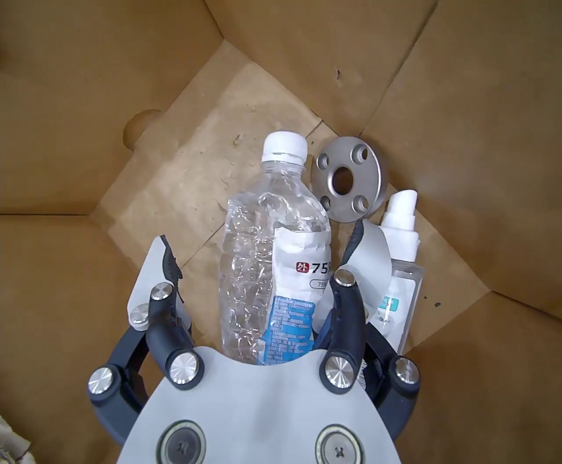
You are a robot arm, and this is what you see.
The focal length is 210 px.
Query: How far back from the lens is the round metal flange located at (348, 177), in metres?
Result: 0.149 metres.
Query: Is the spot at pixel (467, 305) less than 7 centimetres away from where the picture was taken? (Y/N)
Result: N.
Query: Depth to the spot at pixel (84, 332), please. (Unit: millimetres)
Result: 145 millimetres.
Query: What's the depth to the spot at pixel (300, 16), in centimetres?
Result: 9.6 centimetres.
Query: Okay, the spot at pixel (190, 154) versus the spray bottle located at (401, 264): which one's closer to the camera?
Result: The spray bottle located at (401, 264).
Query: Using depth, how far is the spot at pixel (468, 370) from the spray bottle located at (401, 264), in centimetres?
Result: 7.3 centimetres.
